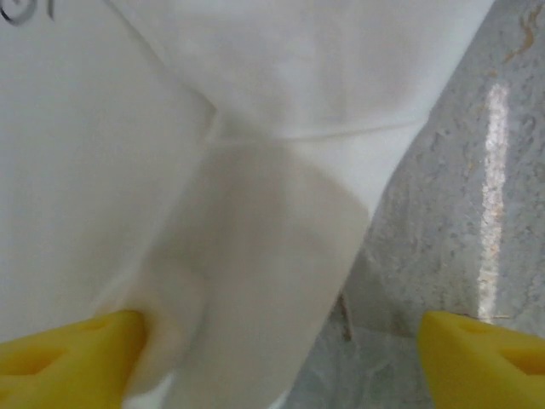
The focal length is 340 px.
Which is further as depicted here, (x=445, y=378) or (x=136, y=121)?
(x=136, y=121)

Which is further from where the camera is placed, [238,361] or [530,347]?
[238,361]

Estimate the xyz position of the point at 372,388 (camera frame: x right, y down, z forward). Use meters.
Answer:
(0.028, 0.053, 0.096)

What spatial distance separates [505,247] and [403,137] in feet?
0.134

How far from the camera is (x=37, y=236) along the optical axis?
0.107 metres

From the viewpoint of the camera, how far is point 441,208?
0.301ft

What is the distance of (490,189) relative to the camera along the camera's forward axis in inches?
3.54

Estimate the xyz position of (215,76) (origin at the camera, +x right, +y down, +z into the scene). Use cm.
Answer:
(-1.8, -3.7, 9.7)

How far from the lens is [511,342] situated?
72 millimetres

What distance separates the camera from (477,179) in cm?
9.0

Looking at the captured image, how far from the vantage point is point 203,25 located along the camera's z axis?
0.317ft

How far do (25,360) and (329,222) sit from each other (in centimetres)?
7.8

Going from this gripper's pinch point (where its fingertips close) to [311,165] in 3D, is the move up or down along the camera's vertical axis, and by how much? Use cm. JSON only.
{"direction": "up", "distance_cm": 4.6}

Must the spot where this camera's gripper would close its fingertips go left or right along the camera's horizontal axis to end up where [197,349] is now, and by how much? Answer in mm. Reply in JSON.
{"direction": "left", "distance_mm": 24}

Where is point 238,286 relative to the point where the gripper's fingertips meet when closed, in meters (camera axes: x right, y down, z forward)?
(-0.012, -0.011, 0.005)

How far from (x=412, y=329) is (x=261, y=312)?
1.70 inches

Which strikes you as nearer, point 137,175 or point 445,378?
point 445,378

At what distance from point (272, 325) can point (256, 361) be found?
11mm

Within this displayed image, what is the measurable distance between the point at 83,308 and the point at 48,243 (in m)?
0.024

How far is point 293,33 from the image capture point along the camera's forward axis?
0.092 metres

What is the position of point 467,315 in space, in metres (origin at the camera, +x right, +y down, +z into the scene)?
(0.053, 0.031, 0.092)

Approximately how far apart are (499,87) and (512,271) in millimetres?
50

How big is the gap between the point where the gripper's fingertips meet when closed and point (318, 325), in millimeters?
12

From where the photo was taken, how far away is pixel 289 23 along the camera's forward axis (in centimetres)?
9.3

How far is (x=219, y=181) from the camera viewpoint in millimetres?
99
